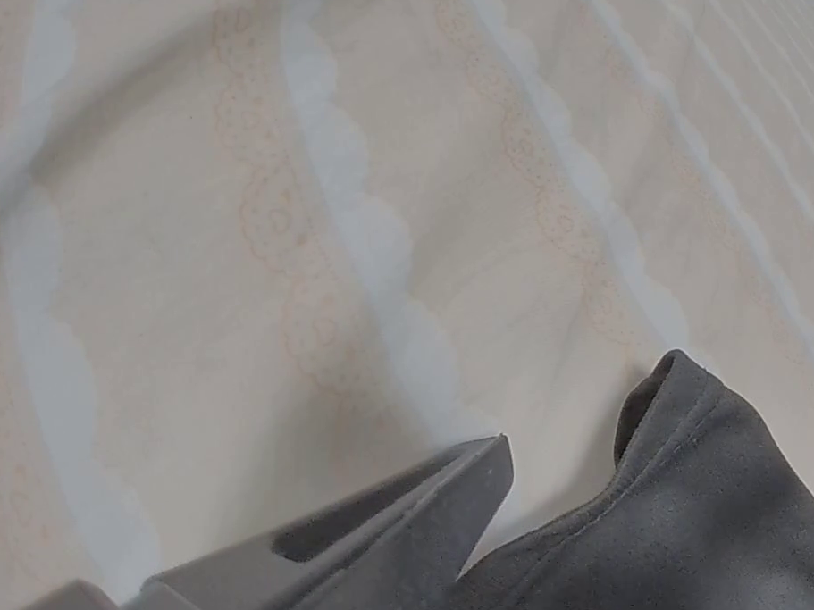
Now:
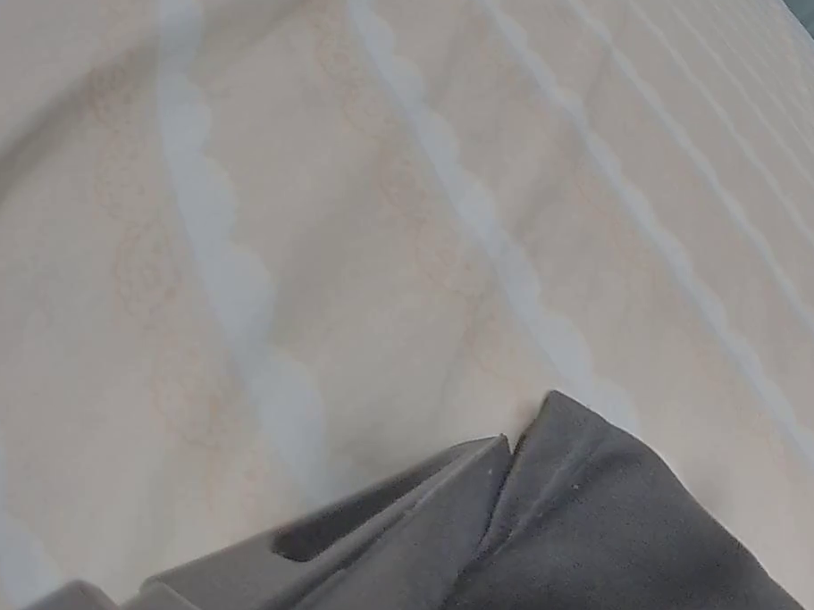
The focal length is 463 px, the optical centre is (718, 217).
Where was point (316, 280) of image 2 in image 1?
[447, 235]
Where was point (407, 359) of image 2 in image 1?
[531, 316]
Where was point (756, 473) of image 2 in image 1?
out of view
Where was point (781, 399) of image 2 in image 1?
out of view
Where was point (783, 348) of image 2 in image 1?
out of view
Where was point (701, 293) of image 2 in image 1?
[777, 277]
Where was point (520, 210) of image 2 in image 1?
[625, 184]
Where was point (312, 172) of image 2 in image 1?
[439, 131]
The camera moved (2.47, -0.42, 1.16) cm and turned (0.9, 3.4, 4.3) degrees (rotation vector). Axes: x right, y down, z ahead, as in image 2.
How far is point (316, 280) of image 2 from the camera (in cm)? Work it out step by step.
Match in image 1: (447, 235)
Lens distortion: too large to triangulate
Estimated depth ≈ 9.2 cm
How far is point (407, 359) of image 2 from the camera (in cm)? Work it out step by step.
Match in image 1: (531, 316)
Lens distortion: too large to triangulate
Estimated depth ≈ 10.0 cm
